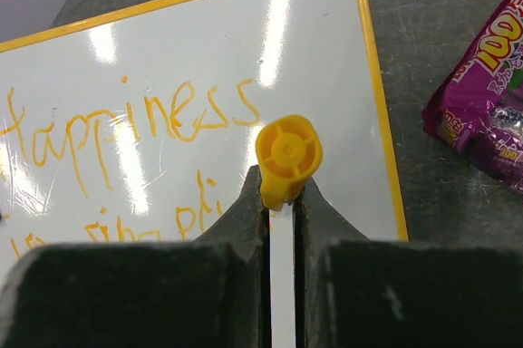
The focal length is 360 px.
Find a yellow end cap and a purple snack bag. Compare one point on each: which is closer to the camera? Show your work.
Yellow end cap: at (288, 149), depth: about 7.2 cm
Purple snack bag: at (506, 108), depth: about 23.2 cm
Comparison: 7.2 < 23.2
Answer: yellow end cap
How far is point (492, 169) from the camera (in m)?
0.244
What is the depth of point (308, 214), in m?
0.095
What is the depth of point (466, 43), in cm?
33.1
